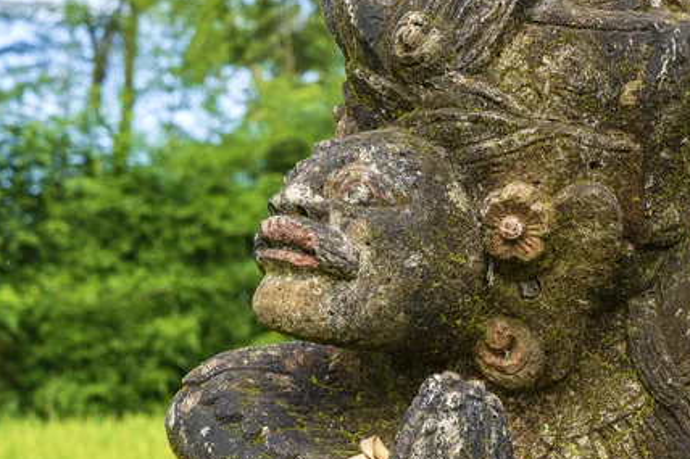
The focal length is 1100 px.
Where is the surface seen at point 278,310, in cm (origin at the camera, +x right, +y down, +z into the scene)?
(-11, 14, 187)

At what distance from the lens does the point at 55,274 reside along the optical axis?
6820 millimetres

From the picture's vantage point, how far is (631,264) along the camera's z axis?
1.94m

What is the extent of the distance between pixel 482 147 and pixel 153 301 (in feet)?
17.2

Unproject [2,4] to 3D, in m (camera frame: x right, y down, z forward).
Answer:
(-3.64, -2.40, 11.66)

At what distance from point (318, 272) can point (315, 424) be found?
0.33 meters

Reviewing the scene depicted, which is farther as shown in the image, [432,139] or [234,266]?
[234,266]

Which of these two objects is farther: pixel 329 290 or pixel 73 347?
pixel 73 347

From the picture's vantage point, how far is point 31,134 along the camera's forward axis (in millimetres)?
6785

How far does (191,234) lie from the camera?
23.3 ft

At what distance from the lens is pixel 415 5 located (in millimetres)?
1983

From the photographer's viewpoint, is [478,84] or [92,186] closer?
[478,84]

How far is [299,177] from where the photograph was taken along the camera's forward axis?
1.91 m

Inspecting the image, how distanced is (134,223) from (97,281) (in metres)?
0.45

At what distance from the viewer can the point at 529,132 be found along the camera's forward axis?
1877 millimetres

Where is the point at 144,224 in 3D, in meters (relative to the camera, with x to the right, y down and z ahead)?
(-1.28, -0.03, 7.01)

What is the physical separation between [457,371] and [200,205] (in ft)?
17.1

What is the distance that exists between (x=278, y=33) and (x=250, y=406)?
7841 millimetres

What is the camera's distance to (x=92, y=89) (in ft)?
25.3

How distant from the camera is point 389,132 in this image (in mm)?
1962

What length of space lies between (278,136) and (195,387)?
554 cm
